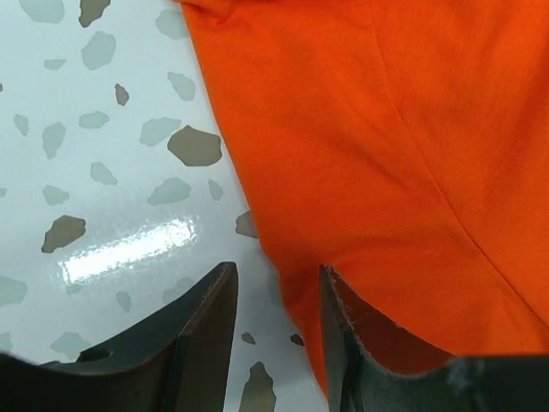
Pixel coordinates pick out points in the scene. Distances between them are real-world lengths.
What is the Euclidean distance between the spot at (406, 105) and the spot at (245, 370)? about 4.8 inches
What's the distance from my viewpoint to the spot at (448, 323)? about 6.0 inches
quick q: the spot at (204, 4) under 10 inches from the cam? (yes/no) yes
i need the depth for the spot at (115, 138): about 6.4 inches
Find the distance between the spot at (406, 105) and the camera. about 6.1 inches
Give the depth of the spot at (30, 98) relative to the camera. about 6.5 inches
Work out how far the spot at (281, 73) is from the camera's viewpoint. about 6.1 inches
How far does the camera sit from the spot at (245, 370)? about 6.4 inches
